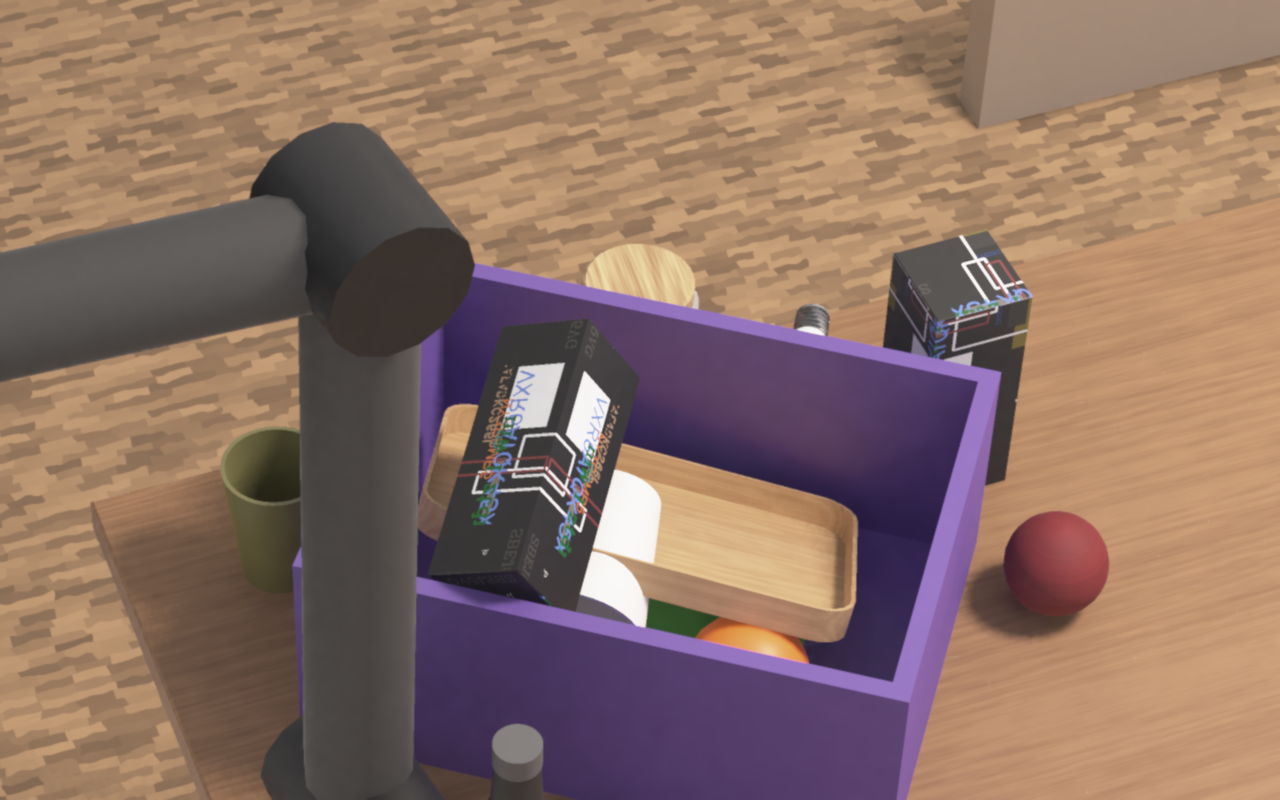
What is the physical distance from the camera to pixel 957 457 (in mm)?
2485

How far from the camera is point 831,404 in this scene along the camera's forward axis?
8.486 feet

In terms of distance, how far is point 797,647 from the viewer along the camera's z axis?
2.478 m

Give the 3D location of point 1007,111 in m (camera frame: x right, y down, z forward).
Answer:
(0.381, -0.299, 3.924)

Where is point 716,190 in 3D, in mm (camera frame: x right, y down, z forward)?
(78, -213, 3851)

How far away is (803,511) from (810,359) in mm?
124

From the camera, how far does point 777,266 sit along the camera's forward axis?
148.66 inches

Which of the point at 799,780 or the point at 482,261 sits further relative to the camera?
the point at 482,261

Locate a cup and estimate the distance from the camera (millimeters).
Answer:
(265, 504), 2529 millimeters

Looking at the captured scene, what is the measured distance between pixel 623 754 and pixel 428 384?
1.073 feet

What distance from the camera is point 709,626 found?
8.156 ft

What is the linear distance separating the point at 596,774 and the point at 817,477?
299 mm

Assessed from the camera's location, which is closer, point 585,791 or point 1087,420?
point 585,791

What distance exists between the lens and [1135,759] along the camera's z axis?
253.1 cm

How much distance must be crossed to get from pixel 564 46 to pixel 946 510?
5.366ft

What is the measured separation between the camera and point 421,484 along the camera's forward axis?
266.8 cm

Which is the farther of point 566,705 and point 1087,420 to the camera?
point 1087,420

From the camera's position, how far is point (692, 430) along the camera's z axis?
2.640 meters
